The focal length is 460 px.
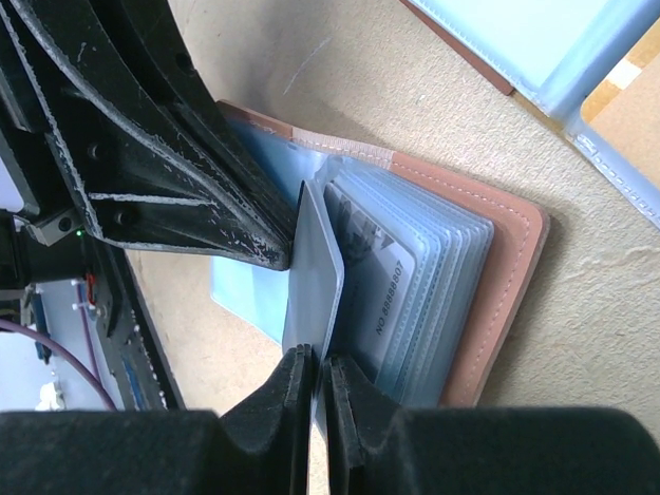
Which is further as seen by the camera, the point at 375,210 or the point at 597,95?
the point at 375,210

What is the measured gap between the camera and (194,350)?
321mm

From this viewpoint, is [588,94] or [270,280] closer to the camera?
[588,94]

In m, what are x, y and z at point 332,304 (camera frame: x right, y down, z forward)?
(0.000, 0.015, 0.122)

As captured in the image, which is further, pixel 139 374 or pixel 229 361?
pixel 139 374

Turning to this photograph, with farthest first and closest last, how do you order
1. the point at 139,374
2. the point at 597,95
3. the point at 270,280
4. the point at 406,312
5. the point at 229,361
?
the point at 139,374, the point at 229,361, the point at 270,280, the point at 406,312, the point at 597,95

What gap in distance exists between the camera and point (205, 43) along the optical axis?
0.258 metres

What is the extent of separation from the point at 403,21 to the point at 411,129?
0.112ft

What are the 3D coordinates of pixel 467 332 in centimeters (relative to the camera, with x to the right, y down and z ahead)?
(3.9, 2.5, 13.1)

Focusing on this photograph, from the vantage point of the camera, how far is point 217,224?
173 mm

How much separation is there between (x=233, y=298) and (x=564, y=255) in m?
0.166

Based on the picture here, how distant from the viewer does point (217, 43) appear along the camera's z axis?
24.7 centimetres

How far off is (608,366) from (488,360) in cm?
2.9

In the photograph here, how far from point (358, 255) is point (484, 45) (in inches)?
2.54

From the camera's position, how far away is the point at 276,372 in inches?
4.42

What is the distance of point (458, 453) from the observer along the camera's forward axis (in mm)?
32

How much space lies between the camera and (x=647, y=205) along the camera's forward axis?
86mm

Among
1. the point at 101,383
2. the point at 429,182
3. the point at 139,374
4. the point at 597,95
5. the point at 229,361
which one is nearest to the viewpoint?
the point at 597,95

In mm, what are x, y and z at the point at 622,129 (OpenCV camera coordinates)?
(57, -23, 89)

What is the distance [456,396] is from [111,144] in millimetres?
150

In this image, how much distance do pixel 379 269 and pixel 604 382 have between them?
0.204 feet

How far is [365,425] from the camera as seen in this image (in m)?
0.077

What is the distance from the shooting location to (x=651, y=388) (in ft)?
0.340
